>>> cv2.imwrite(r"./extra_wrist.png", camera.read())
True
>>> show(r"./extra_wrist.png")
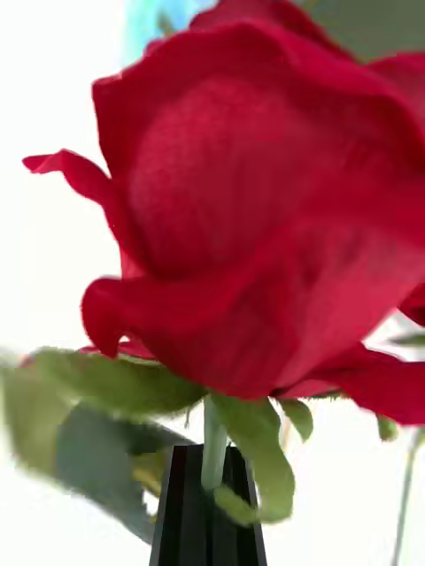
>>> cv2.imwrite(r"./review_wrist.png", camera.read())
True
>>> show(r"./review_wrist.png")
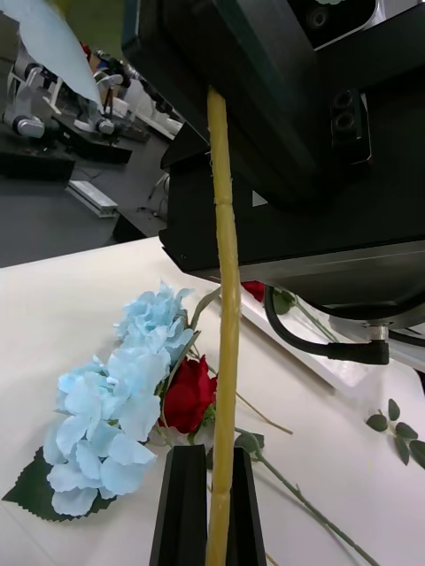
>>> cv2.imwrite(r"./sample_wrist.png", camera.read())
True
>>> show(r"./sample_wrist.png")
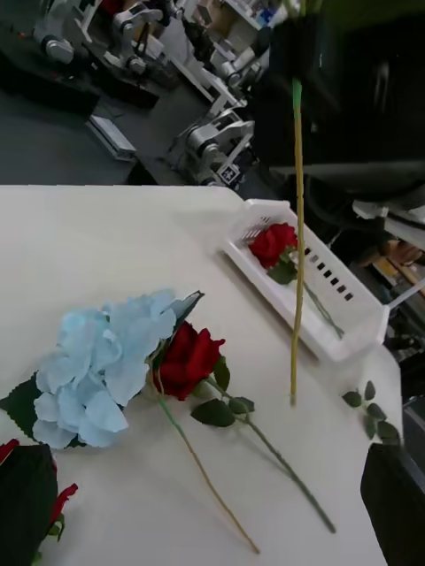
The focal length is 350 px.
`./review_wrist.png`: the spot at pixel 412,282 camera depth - 0.11 meters
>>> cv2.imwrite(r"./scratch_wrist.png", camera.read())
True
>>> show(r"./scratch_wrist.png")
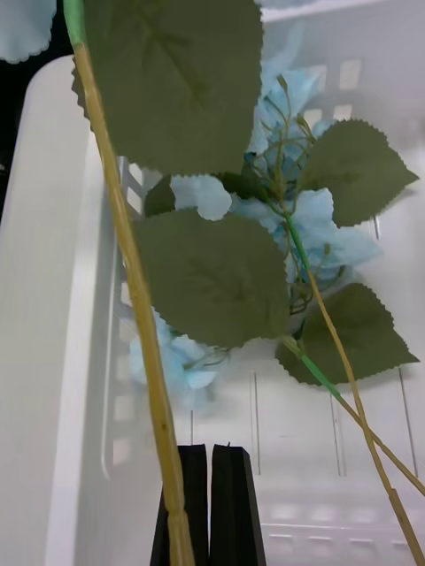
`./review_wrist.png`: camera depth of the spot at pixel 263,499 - 0.38 meters
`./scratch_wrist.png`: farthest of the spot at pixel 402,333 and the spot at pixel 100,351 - the spot at pixel 402,333
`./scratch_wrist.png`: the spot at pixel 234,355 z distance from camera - 0.29 meters
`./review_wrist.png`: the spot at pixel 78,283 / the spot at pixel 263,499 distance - 0.38 meters
